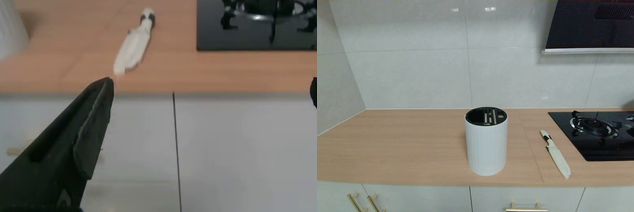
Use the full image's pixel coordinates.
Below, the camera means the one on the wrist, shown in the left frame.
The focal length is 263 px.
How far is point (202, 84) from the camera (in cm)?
37.7
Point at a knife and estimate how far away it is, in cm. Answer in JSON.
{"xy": [134, 44], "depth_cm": 42.3}
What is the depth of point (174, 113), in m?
0.449
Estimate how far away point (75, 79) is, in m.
0.378
